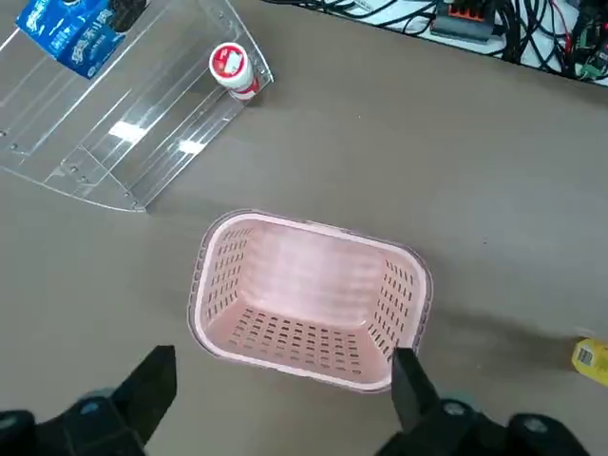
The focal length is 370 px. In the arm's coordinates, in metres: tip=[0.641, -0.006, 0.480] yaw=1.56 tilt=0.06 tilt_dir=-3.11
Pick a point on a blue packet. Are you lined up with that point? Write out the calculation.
Blue packet: at (81, 32)
Going straight down, the gripper lands at: (306, 245)
Error right in the image ≈ -0.223 m
Error up in the image ≈ 0.242 m
Image right, in the arm's axes = (cos(yaw), sin(yaw)) = (cos(1.56), sin(1.56)) = (0.011, 1.000)
Image up, in the arm's axes = (-sin(yaw), cos(yaw)) = (-1.000, 0.011)
Move = error right × image right + error up × image up = -0.223 × (0.011, 1.000) + 0.242 × (-1.000, 0.011) = (-0.244, -0.220) m
New position = tip + move = (0.641, -0.006) + (-0.244, -0.220) = (0.397, -0.226) m
Distance to move = √((-0.244)² + (-0.220)²) = 0.329 m
Lined up (within 0.02 m)? 0.329 ≥ 0.02, so no
